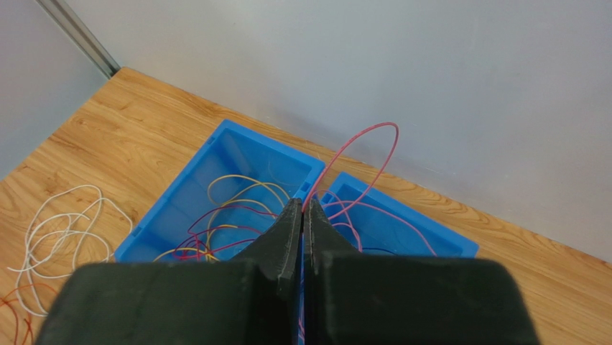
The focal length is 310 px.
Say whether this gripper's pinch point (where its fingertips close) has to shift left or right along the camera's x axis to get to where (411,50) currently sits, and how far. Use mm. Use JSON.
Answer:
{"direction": "right", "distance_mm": 96}

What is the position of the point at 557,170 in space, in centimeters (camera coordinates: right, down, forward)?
(24.5, 0.0, 29.4)

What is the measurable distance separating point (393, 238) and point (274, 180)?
18.4 centimetres

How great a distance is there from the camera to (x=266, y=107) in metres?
0.49

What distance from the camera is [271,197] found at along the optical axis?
460 mm

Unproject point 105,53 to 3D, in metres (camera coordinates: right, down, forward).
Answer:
(-0.423, -0.250, 0.658)

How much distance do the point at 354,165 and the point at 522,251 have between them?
0.788ft

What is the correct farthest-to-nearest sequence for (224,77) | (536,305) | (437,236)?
(224,77) → (536,305) → (437,236)

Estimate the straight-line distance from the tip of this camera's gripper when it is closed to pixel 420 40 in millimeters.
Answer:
194

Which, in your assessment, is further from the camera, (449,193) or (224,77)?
(224,77)

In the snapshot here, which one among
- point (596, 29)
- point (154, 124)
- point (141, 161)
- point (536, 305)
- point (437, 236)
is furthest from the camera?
point (154, 124)

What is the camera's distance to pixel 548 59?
0.22 metres

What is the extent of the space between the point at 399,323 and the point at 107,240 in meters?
0.54

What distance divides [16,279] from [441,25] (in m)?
0.64

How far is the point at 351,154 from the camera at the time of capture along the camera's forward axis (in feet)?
1.55

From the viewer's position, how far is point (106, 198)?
0.50 m

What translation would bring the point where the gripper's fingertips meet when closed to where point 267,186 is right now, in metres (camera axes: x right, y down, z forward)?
(-0.052, 0.007, 0.319)

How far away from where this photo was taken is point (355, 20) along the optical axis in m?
0.28

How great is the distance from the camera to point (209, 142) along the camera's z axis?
394 mm

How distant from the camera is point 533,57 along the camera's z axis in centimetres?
22.2

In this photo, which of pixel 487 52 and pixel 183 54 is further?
pixel 183 54

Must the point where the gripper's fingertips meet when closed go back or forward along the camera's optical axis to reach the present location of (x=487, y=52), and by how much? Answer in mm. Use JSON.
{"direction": "forward", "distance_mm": 87}

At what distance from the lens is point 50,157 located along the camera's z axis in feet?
1.87

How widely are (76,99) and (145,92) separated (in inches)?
7.05

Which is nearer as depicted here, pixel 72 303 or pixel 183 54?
pixel 72 303

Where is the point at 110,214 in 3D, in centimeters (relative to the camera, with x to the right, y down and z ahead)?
(-30.6, 7.1, 49.0)

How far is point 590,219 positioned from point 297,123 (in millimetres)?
370
